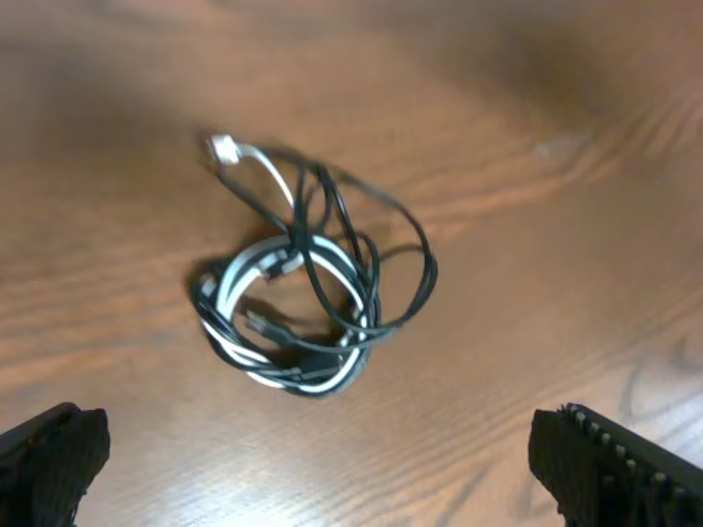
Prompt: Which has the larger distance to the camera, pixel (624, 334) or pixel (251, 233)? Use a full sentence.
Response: In terms of distance to the camera, between pixel (624, 334) and pixel (251, 233) the larger belongs to pixel (624, 334).

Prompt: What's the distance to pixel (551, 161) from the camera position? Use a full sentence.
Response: The distance from the camera to pixel (551, 161) is 0.477 metres.

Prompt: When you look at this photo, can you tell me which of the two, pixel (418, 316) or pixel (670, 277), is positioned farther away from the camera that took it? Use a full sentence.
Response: Between pixel (418, 316) and pixel (670, 277), the more distant from the lens is pixel (670, 277).

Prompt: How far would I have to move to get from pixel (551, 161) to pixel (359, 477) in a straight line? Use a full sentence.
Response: The direct distance between pixel (551, 161) and pixel (359, 477) works out to 0.345 metres.

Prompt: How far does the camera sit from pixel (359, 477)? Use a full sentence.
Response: In camera coordinates, pixel (359, 477) has a depth of 0.335 metres.

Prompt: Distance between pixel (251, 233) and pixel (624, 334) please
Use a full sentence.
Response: distance from pixel (251, 233) to pixel (624, 334) is roughly 0.367 metres

